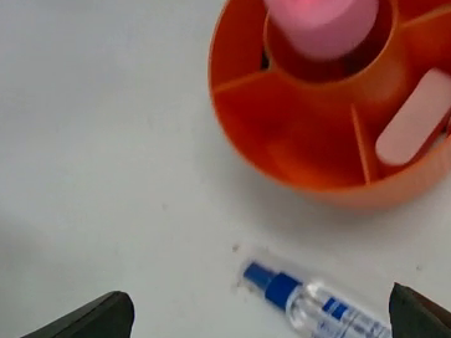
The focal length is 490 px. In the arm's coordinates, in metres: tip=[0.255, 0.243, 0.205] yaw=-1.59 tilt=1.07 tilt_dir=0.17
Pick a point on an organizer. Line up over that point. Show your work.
Organizer: pixel (287, 121)
Going straight down, the gripper lands at: (365, 308)
Gap right in the image ≈ -0.036 m
Gap up in the image ≈ 0.115 m
Image right, in the arm's axes = (cos(yaw), sin(yaw)) = (cos(-1.59), sin(-1.59)) = (-0.019, -1.000)
Image up, in the arm's axes = (-sin(yaw), cos(yaw)) = (1.000, -0.019)
Move = gap right · image right + gap up · image up = -0.036 · (-0.019, -1.000) + 0.115 · (1.000, -0.019) = (0.116, 0.034) m
Target = tip + move = (0.255, 0.243) + (0.116, 0.034) = (0.371, 0.277) m
Length of the move = √(0.116² + 0.034²) = 0.121 m
Lined up already (within 0.02 m)? 0.121 ≥ 0.02, so no
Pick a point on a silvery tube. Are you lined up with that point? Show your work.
Silvery tube: pixel (339, 326)
Going straight down, the gripper lands at: (365, 308)
Gap right in the image ≈ -0.014 m
Gap up in the image ≈ -0.010 m
Image right, in the arm's axes = (cos(yaw), sin(yaw)) = (cos(-1.59), sin(-1.59)) = (-0.019, -1.000)
Image up, in the arm's axes = (-sin(yaw), cos(yaw)) = (1.000, -0.019)
Move = gap right · image right + gap up · image up = -0.014 · (-0.019, -1.000) + (-0.010) · (1.000, -0.019) = (-0.010, 0.014) m
Target = tip + move = (0.255, 0.243) + (-0.010, 0.014) = (0.245, 0.257) m
Length of the move = √((-0.010)² + 0.014²) = 0.017 m
Lined up (within 0.02 m)? 0.017 < 0.02, so yes
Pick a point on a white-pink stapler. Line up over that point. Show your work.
White-pink stapler: pixel (424, 117)
Going straight down, the gripper lands at: (365, 308)
Gap right in the image ≈ 0.046 m
Gap up in the image ≈ 0.097 m
Image right, in the arm's axes = (cos(yaw), sin(yaw)) = (cos(-1.59), sin(-1.59)) = (-0.019, -1.000)
Image up, in the arm's axes = (-sin(yaw), cos(yaw)) = (1.000, -0.019)
Move = gap right · image right + gap up · image up = 0.046 · (-0.019, -1.000) + 0.097 · (1.000, -0.019) = (0.096, -0.048) m
Target = tip + move = (0.255, 0.243) + (0.096, -0.048) = (0.351, 0.195) m
Length of the move = √(0.096² + (-0.048)²) = 0.107 m
Lined up already (within 0.02 m)? 0.107 ≥ 0.02, so no
